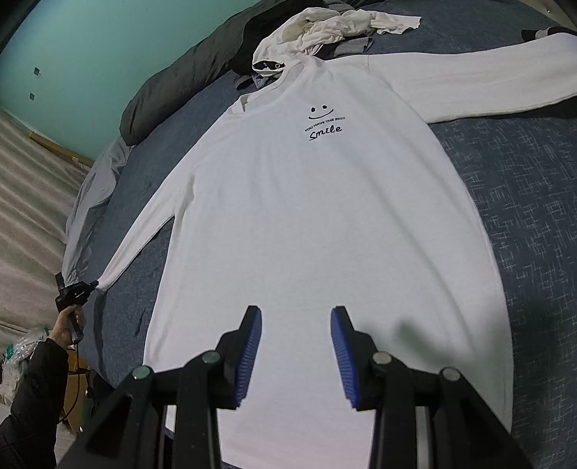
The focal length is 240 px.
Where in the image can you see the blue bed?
[536, 203]

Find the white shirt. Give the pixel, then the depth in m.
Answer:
(316, 227), 0.238 m

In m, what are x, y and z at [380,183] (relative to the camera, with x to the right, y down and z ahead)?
(0.089, -0.050, 0.215)

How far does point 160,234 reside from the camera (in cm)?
45.3

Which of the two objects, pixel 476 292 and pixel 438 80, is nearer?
pixel 476 292

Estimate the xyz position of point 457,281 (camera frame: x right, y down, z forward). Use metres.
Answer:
(0.123, 0.032, 0.139)

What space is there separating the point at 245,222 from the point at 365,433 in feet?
0.887

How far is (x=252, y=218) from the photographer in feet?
0.984

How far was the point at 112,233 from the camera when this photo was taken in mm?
727

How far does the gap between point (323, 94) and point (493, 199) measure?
29.4 centimetres

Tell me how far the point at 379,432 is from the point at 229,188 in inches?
14.05

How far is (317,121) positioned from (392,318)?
27.5 cm

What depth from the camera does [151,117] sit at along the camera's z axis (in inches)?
35.98

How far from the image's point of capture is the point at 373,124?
0.251 meters

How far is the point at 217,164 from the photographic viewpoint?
413mm

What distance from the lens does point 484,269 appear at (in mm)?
127

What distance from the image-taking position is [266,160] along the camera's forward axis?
0.335 m

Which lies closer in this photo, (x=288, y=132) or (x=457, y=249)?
(x=457, y=249)

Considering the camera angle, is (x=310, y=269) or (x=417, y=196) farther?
(x=310, y=269)
